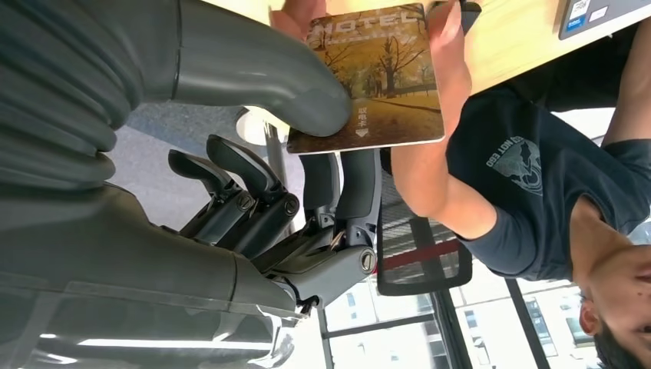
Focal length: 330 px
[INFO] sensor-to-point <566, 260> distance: 48.1 centimetres
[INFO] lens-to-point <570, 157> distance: 51.4 centimetres
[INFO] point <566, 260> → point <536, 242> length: 5.1 centimetres
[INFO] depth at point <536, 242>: 48.1 centimetres
